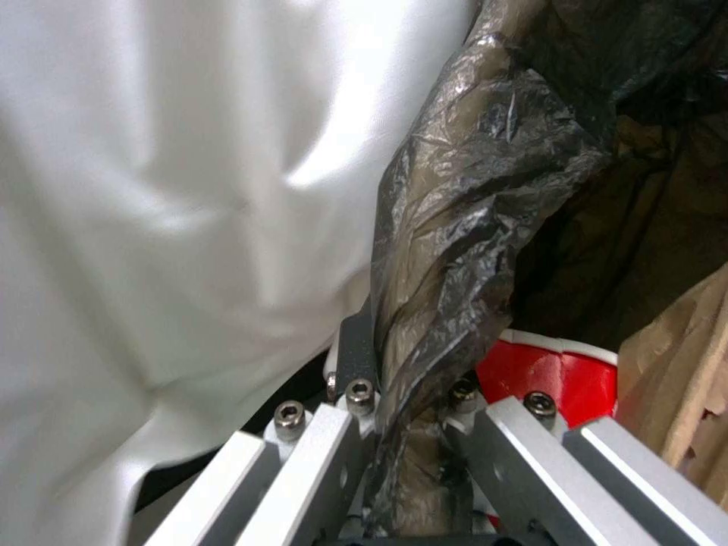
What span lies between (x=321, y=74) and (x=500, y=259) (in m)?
0.064

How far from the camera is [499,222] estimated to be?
0.097m

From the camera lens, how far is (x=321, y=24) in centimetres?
10.3

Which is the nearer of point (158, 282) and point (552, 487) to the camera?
point (552, 487)

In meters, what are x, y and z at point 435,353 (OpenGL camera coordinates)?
(0.018, -0.014, -0.091)

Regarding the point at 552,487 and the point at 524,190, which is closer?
the point at 552,487

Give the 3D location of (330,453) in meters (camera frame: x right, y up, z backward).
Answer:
(-0.007, -0.030, -0.083)

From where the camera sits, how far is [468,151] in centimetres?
9.8

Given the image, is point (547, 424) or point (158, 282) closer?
point (547, 424)

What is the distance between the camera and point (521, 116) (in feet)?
0.332

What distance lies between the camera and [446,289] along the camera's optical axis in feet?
0.311

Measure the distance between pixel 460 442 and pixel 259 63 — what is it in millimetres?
95

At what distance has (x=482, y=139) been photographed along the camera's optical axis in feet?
0.324

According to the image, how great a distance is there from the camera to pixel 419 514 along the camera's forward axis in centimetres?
9.3

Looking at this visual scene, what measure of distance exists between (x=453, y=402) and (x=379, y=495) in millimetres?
27

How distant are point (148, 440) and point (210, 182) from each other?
4.12 inches

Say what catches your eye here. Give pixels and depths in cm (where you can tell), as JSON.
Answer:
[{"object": "red wrapper", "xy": [554, 374]}, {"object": "black bag liner", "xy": [471, 189], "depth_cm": 9.5}]

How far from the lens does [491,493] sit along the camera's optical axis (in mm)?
90
